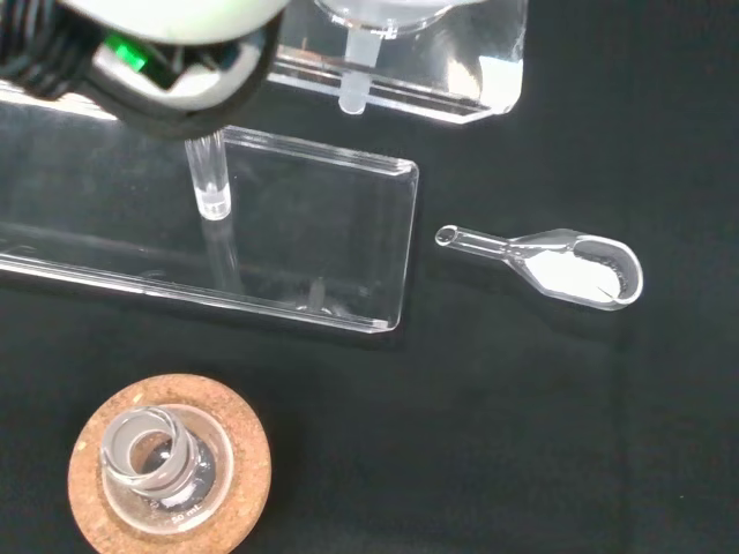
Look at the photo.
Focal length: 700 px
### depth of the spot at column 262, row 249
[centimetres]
35.0 centimetres

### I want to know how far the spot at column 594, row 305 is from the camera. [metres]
0.362 metres

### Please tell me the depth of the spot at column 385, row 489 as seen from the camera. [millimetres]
318 millimetres

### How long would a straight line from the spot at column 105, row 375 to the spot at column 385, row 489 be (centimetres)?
13.6 centimetres

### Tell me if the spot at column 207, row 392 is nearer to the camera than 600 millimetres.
yes

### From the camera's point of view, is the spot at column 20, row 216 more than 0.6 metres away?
no

